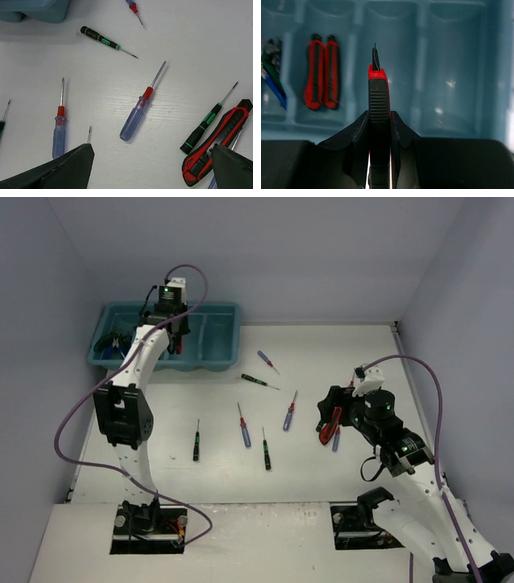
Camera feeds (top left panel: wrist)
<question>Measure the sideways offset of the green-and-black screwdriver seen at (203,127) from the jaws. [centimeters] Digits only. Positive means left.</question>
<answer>-8.1</answer>
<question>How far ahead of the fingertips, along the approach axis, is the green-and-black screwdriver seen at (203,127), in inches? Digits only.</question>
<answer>5.2</answer>
